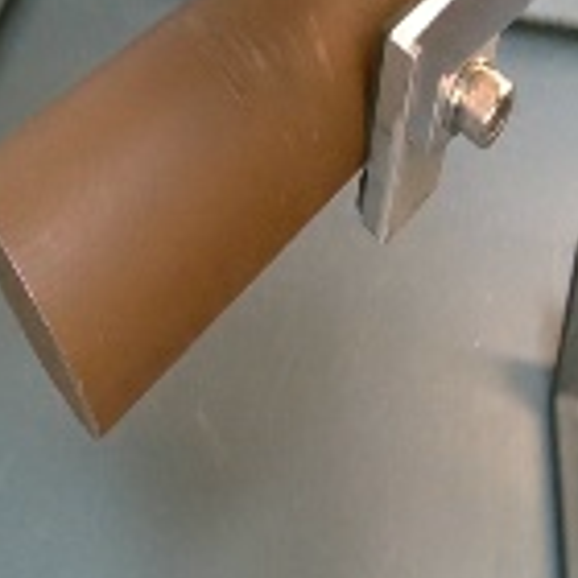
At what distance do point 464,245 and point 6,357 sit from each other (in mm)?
174

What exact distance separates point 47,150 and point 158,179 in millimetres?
19

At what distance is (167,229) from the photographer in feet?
0.36

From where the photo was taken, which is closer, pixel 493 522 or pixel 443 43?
pixel 443 43

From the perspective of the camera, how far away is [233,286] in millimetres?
122

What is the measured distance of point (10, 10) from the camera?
30.7 cm

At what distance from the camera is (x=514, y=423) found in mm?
222

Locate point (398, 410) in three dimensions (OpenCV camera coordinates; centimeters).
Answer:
(3.7, 3.1, 22.3)

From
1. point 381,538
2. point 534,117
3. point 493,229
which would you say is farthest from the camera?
point 534,117

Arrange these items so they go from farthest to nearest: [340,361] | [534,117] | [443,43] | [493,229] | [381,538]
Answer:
[534,117], [493,229], [340,361], [381,538], [443,43]

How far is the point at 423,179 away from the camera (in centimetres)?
14.0

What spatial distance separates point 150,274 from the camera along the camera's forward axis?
0.355 ft

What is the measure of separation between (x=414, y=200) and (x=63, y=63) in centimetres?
20.8

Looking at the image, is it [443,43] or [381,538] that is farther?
[381,538]

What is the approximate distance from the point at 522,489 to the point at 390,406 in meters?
0.05

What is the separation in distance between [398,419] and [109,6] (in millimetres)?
206

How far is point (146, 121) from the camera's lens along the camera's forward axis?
111 mm

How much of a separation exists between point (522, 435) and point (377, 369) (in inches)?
2.00

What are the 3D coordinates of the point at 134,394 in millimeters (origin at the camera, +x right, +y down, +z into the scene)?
(-27, 14, 114)

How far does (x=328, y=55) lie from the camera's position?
126mm

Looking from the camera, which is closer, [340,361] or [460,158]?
[340,361]

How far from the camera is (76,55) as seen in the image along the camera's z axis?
0.969 feet

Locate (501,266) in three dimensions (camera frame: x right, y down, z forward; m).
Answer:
(0.082, -0.007, 0.251)
